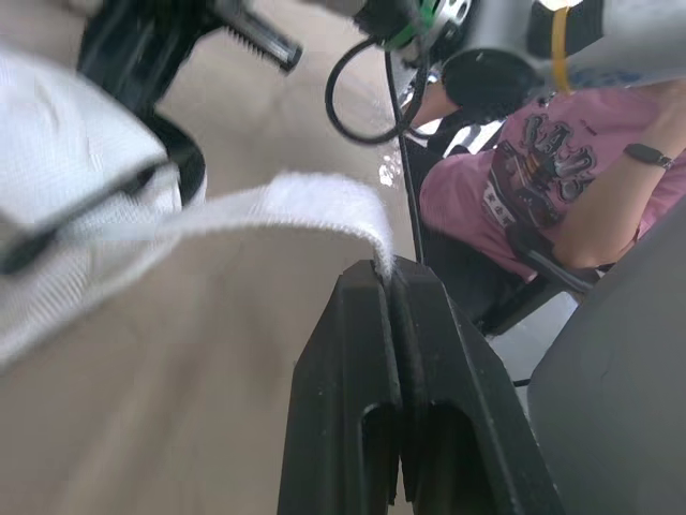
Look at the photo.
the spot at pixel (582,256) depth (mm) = 714
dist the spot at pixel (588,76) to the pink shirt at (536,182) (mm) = 616
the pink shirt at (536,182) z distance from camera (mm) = 817
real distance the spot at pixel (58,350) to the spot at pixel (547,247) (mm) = 776
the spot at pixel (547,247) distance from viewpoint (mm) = 763
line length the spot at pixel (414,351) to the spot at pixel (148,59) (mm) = 159
